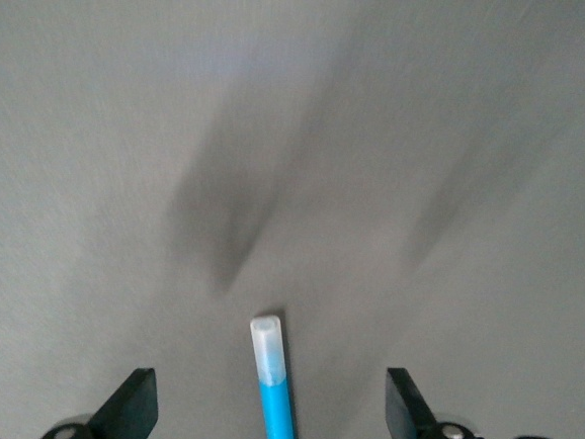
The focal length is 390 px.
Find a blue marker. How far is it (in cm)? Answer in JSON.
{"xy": [264, 328], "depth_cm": 20.1}
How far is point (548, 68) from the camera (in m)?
0.180
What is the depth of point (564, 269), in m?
0.226
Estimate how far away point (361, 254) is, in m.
0.199
